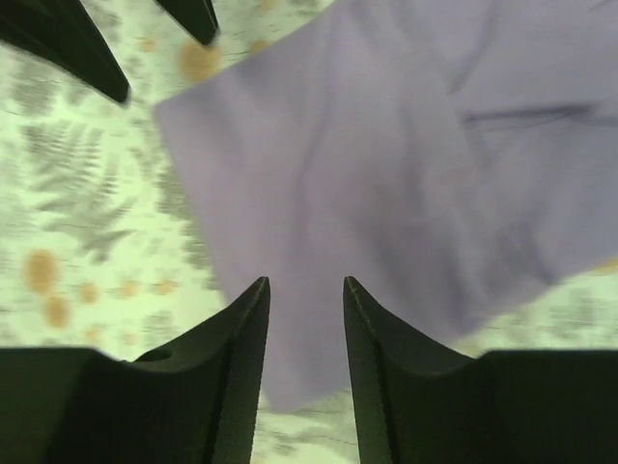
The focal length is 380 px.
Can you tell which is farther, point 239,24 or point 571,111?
point 239,24

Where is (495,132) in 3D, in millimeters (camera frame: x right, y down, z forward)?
(124, -69, 250)

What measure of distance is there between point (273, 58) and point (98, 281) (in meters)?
0.238

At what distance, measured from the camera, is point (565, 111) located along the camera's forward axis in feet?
0.786

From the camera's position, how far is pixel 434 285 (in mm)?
257

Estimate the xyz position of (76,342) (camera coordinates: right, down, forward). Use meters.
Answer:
(-0.205, 0.094, 0.331)

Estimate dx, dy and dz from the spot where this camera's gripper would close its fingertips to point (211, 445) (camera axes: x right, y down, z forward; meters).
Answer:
(-0.016, 0.018, -0.082)

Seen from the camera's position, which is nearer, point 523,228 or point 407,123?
point 523,228

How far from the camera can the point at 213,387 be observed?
6.3 cm

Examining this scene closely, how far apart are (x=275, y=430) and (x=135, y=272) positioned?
6.72 inches

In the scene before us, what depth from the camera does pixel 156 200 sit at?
12.38 inches

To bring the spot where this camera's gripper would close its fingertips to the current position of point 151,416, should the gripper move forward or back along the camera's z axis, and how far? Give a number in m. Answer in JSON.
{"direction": "back", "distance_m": 0.103}

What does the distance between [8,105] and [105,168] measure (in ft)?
0.436

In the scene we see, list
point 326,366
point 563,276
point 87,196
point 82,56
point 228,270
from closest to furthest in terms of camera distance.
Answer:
1. point 82,56
2. point 563,276
3. point 326,366
4. point 228,270
5. point 87,196

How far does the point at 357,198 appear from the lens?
272 millimetres

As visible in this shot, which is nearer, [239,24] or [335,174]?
[335,174]

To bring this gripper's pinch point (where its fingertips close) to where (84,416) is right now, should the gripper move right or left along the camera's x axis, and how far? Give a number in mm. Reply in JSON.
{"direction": "left", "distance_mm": 19}

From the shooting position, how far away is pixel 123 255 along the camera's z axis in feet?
1.054

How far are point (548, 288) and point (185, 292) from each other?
26.1cm

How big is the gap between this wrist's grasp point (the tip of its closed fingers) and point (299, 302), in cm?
13.5

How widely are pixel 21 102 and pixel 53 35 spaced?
27.9 centimetres

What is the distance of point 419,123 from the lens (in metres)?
0.263

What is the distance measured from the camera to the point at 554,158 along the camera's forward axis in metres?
0.241

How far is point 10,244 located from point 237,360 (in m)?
0.383

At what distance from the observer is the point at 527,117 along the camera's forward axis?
9.66 inches

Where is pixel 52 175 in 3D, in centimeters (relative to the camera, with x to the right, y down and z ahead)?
(-23.5, -5.6, 34.4)

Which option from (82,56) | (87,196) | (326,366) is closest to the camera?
(82,56)
